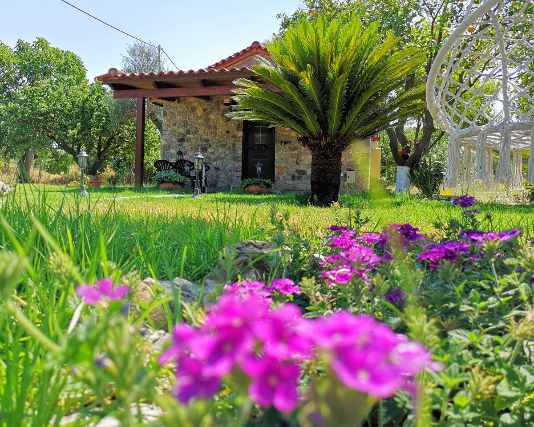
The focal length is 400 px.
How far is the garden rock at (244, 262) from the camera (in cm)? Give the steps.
Edge pixels: (207, 274), (268, 268)
Physical size ≈ 28.1 cm
Size in the image = sqrt((268 - 207)^2 + (274 - 268)^2) = 61 px
Depth = focal length * physical size / size in the image = 400 * 28.1 / 61 = 184.3 cm
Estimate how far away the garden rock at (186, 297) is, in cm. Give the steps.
Edge pixels: (134, 302), (208, 302)
Physical size ≈ 24.3 cm
Size in the image = 208 - 134 = 74 px
Depth = focal length * physical size / size in the image = 400 * 24.3 / 74 = 131.4 cm
